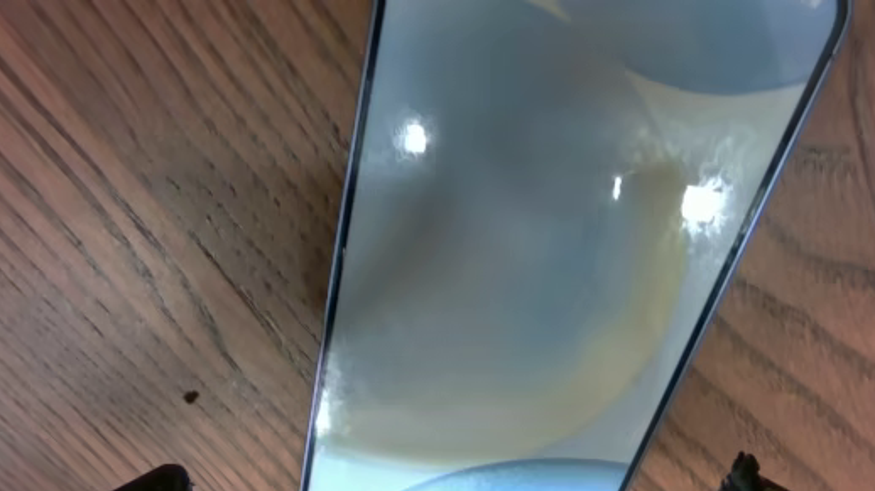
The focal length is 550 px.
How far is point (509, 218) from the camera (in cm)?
10.4
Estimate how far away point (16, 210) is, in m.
0.11
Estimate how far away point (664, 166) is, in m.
0.10
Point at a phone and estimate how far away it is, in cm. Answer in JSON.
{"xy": [576, 127], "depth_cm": 9.6}
